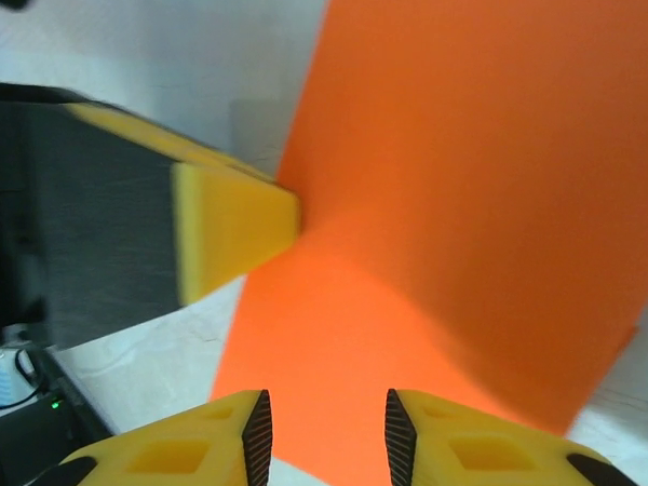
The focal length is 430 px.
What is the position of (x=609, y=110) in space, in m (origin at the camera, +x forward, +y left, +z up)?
(0.080, -0.054, 0.025)

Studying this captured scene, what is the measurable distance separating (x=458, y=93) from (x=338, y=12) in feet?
0.139

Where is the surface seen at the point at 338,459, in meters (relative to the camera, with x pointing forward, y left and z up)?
(0.155, -0.005, -0.080)

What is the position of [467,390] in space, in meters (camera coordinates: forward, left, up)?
(0.113, -0.039, -0.040)

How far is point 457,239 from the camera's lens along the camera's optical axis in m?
0.106

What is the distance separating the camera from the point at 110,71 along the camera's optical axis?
0.209 meters

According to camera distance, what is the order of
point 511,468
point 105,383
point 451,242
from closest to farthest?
point 511,468 < point 451,242 < point 105,383

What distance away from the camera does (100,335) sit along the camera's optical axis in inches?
4.13

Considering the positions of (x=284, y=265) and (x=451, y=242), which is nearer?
(x=451, y=242)

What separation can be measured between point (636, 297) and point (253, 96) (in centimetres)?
12.2

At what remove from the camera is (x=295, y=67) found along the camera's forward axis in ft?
0.426

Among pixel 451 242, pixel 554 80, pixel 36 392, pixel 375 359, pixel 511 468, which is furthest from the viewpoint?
pixel 36 392

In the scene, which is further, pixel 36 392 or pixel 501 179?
pixel 36 392

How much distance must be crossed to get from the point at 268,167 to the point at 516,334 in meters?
0.093

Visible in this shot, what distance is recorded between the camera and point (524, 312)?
9.9 centimetres

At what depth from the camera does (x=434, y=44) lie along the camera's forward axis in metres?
0.100

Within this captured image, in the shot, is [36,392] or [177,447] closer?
[177,447]

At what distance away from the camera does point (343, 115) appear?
0.121 metres

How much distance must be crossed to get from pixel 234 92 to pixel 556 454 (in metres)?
0.139

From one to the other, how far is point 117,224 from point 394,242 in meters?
0.071

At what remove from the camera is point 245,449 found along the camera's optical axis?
0.232ft

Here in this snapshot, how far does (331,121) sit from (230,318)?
0.100 meters

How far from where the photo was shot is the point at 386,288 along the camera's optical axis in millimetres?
123
